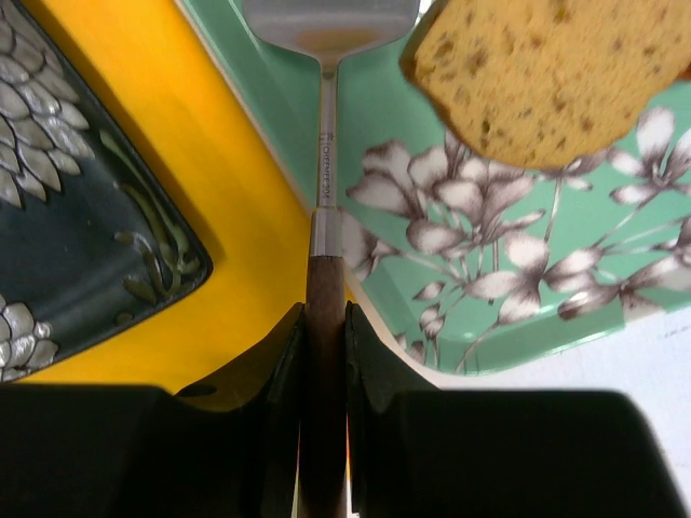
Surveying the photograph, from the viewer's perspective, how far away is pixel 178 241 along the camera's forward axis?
0.621 feet

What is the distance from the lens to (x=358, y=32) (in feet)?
0.460

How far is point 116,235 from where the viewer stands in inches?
7.88

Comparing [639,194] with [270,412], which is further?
[639,194]

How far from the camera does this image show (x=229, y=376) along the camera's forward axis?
0.271 ft

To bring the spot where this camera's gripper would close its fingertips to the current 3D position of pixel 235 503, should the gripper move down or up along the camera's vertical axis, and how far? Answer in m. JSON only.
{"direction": "down", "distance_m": 0.017}

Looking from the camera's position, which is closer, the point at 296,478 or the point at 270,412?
the point at 270,412

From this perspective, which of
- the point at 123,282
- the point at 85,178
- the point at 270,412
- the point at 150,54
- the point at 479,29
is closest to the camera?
the point at 270,412

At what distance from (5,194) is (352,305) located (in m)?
0.177

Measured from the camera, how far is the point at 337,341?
11.7cm

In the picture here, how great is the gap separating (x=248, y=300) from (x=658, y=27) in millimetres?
202

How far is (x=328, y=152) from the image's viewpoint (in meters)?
0.135

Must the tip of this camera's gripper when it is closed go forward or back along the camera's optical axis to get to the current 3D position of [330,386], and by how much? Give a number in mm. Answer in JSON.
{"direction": "back", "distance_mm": 39}

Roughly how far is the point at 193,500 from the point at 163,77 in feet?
0.566

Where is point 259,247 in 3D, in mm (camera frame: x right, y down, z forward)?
(-42, -9, 208)

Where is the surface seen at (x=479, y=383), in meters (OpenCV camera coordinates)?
(0.082, 0.073, 0.259)

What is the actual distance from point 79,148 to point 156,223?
44mm

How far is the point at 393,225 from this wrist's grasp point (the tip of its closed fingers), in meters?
0.072

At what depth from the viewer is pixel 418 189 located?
195 millimetres

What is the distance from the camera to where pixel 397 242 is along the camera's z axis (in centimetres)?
20.9

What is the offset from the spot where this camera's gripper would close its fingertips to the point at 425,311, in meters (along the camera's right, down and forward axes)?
(0.050, 0.008, 0.080)

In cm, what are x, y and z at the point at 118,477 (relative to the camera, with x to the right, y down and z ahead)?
(-1.6, 1.5, 3.0)

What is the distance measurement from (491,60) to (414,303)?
0.405 feet

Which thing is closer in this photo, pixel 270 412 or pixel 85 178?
pixel 270 412

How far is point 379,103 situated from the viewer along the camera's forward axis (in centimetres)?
17.7

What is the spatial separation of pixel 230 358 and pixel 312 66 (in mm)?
165

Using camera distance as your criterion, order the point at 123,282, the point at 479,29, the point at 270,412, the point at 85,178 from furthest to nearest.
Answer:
1. the point at 123,282
2. the point at 85,178
3. the point at 479,29
4. the point at 270,412
